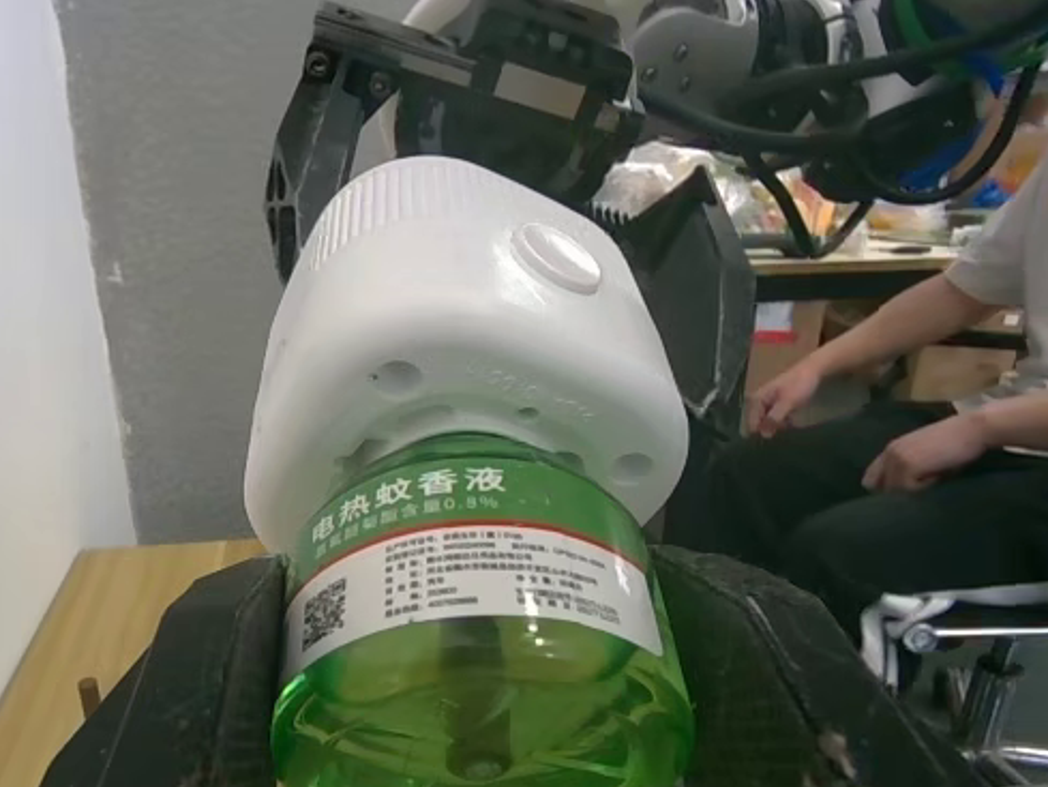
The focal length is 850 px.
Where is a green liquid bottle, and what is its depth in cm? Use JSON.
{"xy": [487, 698], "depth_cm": 7.2}
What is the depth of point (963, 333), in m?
1.002
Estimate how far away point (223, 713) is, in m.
0.066
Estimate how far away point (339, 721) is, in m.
0.075
